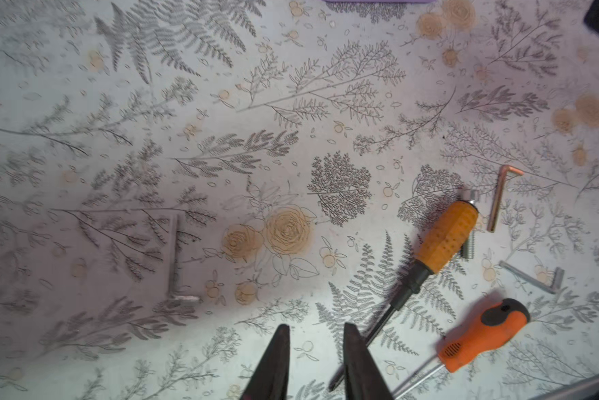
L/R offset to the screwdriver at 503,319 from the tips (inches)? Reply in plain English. Roughly 6.2 inches right for the screwdriver at 503,319.
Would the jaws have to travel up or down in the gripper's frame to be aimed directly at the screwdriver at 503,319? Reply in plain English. Move the gripper down.
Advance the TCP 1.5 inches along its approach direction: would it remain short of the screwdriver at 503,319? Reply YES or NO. YES
